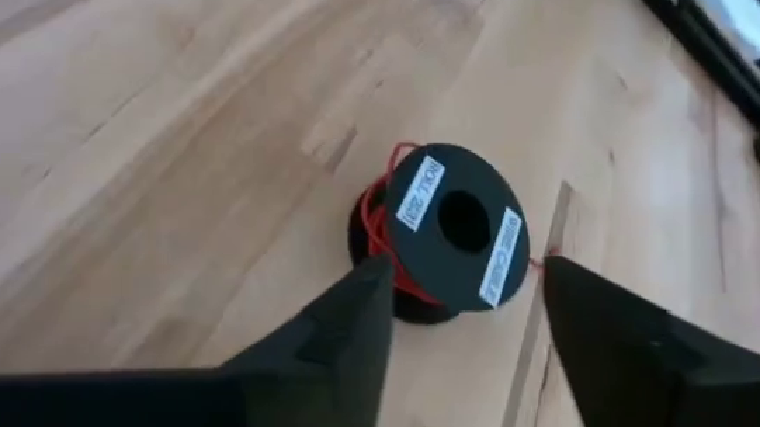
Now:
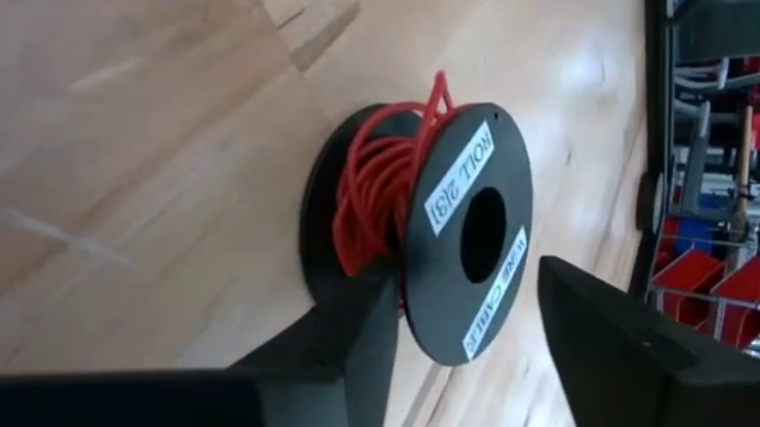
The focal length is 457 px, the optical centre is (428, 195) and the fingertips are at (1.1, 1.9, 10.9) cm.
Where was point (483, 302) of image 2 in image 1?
[488, 265]
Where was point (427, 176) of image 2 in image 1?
[392, 199]
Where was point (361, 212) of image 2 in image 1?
[371, 231]
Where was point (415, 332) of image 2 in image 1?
[424, 290]
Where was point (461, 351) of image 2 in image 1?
[481, 301]
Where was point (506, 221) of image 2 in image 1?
[484, 208]
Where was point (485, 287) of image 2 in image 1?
[485, 254]
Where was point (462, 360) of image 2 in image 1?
[485, 306]
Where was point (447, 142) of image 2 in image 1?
[400, 177]
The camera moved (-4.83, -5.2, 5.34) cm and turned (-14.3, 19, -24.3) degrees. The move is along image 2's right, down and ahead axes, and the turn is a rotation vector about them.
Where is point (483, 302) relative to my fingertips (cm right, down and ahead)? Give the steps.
Match in image 1: (488, 265)
Lens distortion: small
Corrected for the turn = (488, 265) rotated by (14.3, -19, 24.3) degrees = (328, 139)
Disparity in y = 139 - 302 = -163 px
Pixels from centre = 139 - 195 = -56 px
Depth = (focal length · move down - pixels from centre · move ahead) / disparity = (457 · (-5.2) - (-56) · 5.34) / (-163) = (-2376.4 - (-299.04)) / (-163) = -2077.36 / (-163) = 12.7 cm
Right of the camera = (x - centre x) · depth / focal length = (483 - 428) · 12.7 / 457 = 1.5 cm
Down from the camera = (y - centre y) · depth / focal length = (302 - 195) · 12.7 / 457 = 3.0 cm
Offset = (right, down, depth) - fingertips = (1.5, 3.0, 12.7) - (1.1, 1.9, 10.9) = (0.4, 1.1, 1.8) cm
Between the fingers? maybe
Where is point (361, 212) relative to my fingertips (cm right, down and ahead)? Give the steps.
Match in image 1: (371, 231)
Lens distortion: small
Corrected for the turn = (371, 231) rotated by (14.3, -19, 24.3) degrees = (220, 51)
Disparity in y = 51 - 212 = -161 px
Pixels from centre = 51 - 195 = -144 px
Depth = (focal length · move down - pixels from centre · move ahead) / disparity = (457 · (-5.2) - (-144) · 5.34) / (-161) = (-2376.4 - (-768.96)) / (-161) = -1607.44 / (-161) = 10.0 cm
Right of the camera = (x - centre x) · depth / focal length = (361 - 428) · 10.0 / 457 = -1.5 cm
Down from the camera = (y - centre y) · depth / focal length = (212 - 195) · 10.0 / 457 = 0.4 cm
Offset = (right, down, depth) - fingertips = (-1.5, 0.4, 10.0) - (1.1, 1.9, 10.9) = (-2.6, -1.5, -0.9) cm
Between the fingers? maybe
